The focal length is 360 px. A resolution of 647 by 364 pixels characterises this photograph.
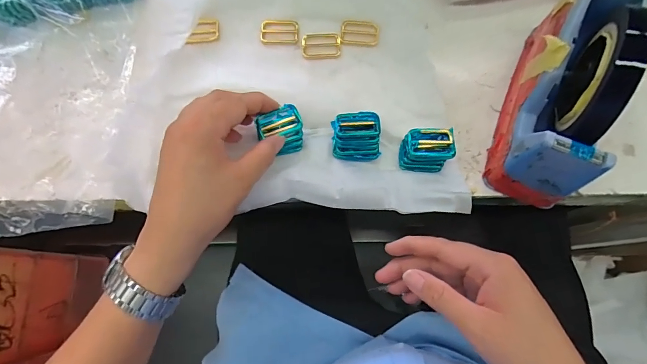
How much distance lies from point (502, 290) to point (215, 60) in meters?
0.358

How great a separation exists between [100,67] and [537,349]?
49.9 cm

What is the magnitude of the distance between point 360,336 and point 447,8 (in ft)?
1.282

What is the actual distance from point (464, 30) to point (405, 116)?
0.422 ft

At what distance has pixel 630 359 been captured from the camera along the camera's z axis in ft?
2.333

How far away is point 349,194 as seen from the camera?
338 millimetres

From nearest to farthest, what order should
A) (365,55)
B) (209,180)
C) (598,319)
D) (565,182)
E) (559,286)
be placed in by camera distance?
(209,180), (565,182), (365,55), (559,286), (598,319)

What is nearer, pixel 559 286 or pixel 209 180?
pixel 209 180

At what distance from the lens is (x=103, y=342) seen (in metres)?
0.272

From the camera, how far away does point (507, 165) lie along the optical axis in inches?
12.87

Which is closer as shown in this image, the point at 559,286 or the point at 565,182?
the point at 565,182

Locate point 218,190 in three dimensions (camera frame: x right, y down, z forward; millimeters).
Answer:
(-83, 7, 282)

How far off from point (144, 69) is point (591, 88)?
0.416 metres

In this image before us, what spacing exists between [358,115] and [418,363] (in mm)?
228

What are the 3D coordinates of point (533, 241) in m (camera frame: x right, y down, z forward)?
(0.308, 0.087, 0.525)

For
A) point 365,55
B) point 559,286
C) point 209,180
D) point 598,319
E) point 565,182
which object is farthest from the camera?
point 598,319

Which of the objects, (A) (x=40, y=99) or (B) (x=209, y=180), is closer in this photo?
(B) (x=209, y=180)

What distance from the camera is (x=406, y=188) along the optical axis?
0.337m

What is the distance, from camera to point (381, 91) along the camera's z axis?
0.399m

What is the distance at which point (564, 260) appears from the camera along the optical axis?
496mm

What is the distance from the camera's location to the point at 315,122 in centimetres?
39.0

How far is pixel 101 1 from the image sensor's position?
1.336 ft

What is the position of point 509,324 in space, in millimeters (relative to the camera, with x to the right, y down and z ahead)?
(133, 102, 258)
